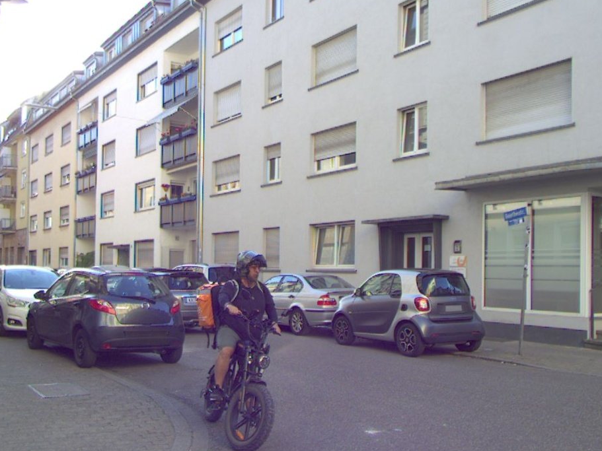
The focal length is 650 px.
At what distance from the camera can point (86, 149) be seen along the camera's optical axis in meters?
41.4

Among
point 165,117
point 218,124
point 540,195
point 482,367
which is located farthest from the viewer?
point 165,117

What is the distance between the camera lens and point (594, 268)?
14214mm

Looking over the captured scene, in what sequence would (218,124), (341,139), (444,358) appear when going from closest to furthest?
(444,358) < (341,139) < (218,124)

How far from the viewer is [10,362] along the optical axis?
872cm

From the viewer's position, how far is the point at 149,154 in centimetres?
3120

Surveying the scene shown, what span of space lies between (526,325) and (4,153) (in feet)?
177

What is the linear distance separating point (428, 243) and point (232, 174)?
33.8ft

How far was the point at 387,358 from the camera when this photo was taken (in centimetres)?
1063

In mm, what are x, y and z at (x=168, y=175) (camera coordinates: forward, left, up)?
(30811, 6446, 2319)

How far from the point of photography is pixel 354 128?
19.2m

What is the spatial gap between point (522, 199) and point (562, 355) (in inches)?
106

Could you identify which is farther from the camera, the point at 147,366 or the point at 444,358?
the point at 444,358

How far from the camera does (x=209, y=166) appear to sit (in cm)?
2632

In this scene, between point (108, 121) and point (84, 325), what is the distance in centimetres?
2902

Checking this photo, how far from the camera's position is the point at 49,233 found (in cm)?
4521

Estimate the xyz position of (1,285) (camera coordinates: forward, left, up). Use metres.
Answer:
(13.05, 6.36, -1.21)

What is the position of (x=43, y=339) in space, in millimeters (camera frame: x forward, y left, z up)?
(11526, 4791, -2046)

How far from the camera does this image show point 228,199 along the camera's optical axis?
25015 mm

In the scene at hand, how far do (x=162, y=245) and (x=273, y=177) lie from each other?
32.3 ft

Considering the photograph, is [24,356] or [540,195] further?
[540,195]

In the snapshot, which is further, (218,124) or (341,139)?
(218,124)

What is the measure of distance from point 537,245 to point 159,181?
19728mm
